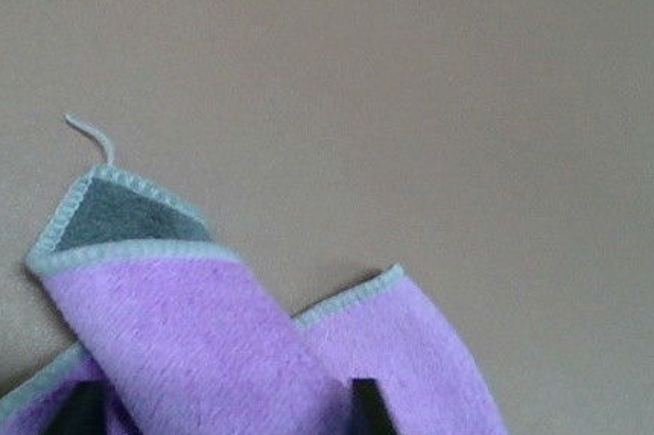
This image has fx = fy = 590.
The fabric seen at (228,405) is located two centimetres from the end effector's fingertips.
